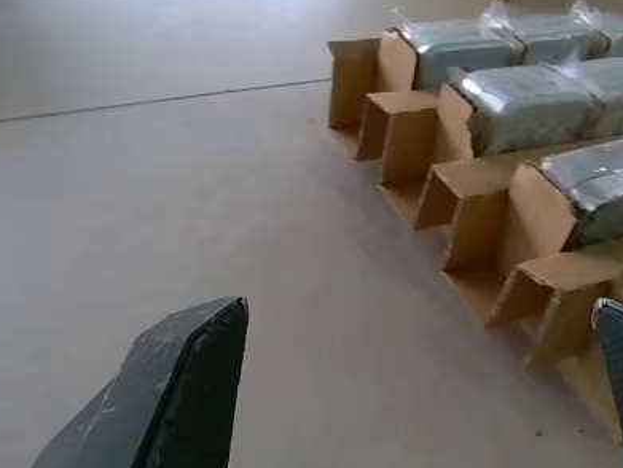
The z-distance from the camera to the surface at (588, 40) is 27.5 cm.
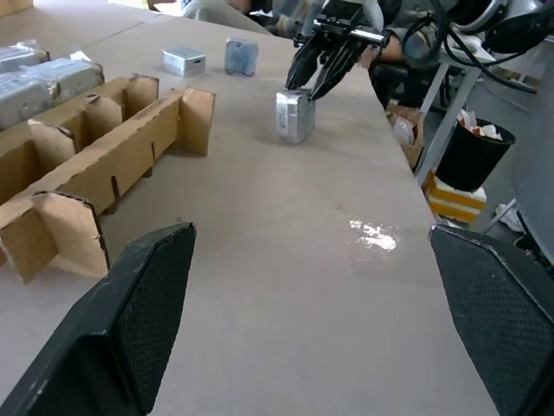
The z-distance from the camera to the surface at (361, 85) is 52.3 cm.
